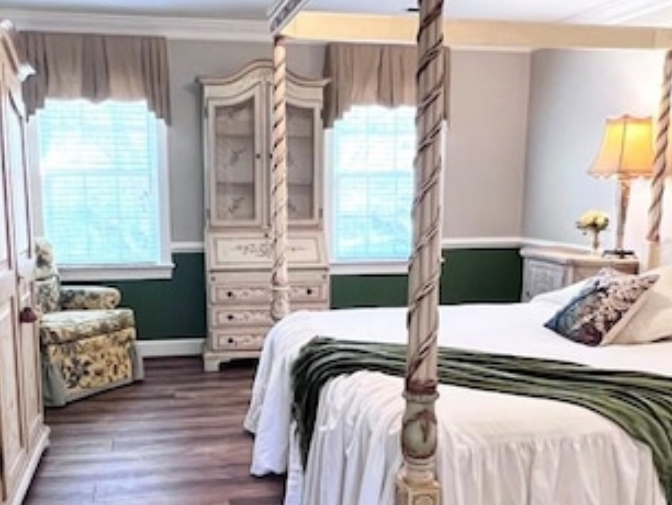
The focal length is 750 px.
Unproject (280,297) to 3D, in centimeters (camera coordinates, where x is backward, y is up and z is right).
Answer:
(-401, -25, -31)

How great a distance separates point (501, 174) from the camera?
626 cm

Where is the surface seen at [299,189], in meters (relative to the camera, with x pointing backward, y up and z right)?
(-5.79, 0.46, -0.28)

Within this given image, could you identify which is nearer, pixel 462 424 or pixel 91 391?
pixel 462 424

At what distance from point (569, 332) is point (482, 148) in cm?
316

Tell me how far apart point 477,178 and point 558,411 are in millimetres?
4133

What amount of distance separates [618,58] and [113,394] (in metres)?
3.94

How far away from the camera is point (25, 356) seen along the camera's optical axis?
343 centimetres

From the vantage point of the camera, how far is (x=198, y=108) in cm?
572

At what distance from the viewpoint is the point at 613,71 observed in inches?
202

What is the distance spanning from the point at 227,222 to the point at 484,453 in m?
3.78

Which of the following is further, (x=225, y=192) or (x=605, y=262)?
(x=225, y=192)

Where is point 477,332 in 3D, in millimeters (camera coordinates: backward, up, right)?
(-3379, -371, 635)

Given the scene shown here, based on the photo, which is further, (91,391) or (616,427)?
(91,391)

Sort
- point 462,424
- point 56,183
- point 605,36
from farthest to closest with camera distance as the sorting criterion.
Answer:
point 56,183 > point 605,36 > point 462,424

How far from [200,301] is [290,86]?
176 centimetres

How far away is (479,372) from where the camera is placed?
2.63 meters

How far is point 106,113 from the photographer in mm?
5562

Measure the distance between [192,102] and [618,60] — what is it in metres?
2.97

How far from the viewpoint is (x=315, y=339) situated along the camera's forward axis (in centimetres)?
316

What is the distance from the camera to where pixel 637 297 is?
10.7ft

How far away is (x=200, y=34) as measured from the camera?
18.6 ft

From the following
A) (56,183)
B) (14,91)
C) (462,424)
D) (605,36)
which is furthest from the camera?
(56,183)
